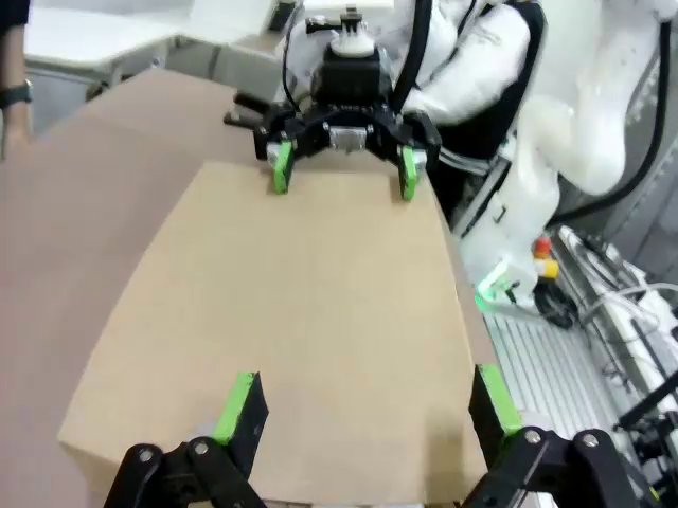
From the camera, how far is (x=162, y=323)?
0.517 feet

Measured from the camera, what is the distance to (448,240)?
1.774 feet

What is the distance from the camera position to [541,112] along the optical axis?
58.8cm

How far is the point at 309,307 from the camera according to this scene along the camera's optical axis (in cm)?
18.2

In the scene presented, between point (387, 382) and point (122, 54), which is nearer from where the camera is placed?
point (387, 382)

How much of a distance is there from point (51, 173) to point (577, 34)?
3.85 meters

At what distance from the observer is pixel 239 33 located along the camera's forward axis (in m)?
1.58

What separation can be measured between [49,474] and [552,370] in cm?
76.0

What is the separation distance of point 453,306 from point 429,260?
0.04m

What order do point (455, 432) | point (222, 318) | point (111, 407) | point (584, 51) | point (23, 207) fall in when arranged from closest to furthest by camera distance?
1. point (111, 407)
2. point (455, 432)
3. point (222, 318)
4. point (23, 207)
5. point (584, 51)

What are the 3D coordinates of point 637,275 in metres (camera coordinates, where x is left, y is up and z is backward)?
(-0.960, -0.051, -0.977)

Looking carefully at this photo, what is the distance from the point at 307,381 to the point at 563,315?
0.82 metres

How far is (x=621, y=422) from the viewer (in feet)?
1.41

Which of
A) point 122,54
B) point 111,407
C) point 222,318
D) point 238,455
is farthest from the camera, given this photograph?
point 122,54

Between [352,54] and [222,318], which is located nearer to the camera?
[222,318]

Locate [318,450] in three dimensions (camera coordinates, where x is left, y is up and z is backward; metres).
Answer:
(0.008, -0.071, -0.130)

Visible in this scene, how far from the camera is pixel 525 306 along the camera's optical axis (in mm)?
731

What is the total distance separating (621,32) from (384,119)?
0.47m

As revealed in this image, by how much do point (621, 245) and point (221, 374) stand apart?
11.352 ft

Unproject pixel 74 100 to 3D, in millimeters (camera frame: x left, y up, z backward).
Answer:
(1366, 824, -1521)

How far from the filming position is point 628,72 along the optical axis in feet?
1.39

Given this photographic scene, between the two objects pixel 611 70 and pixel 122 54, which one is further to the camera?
pixel 122 54

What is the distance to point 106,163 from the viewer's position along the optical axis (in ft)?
1.24
